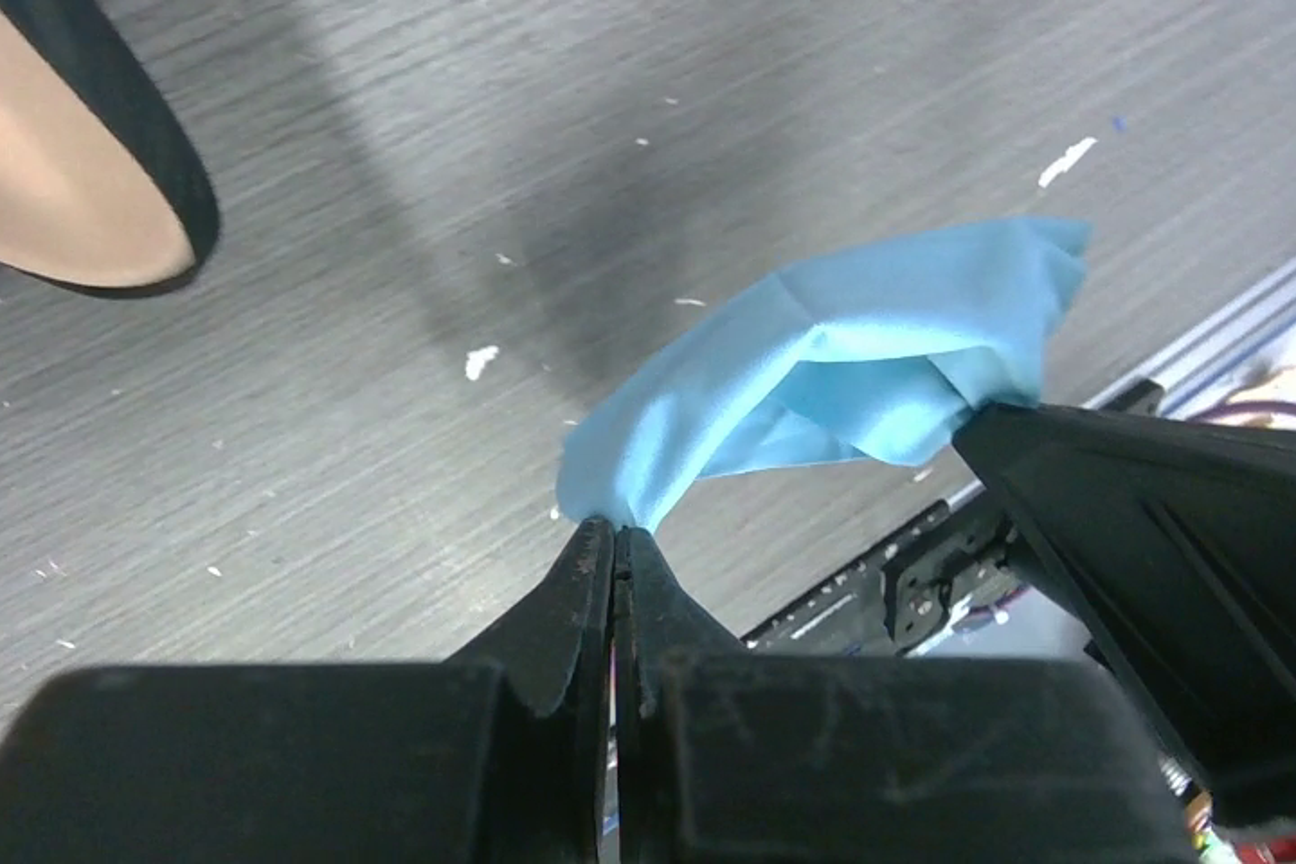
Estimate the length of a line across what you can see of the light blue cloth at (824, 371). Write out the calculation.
Real size ≈ 10.6 cm
Opposite edges: (571, 434), (1062, 313)
Apparent size = sqrt((1062 - 571)^2 + (434 - 313)^2) = 506 px
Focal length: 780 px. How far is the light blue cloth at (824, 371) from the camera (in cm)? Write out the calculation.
Distance from the camera = focal length * real size / apparent size = 780 * 10.6 / 506 = 16.3 cm
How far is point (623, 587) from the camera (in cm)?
10.6
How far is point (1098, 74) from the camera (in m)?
0.268
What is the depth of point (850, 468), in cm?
31.8
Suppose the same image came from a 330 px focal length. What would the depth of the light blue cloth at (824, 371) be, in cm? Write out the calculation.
Distance from the camera = focal length * real size / apparent size = 330 * 10.6 / 506 = 6.9 cm
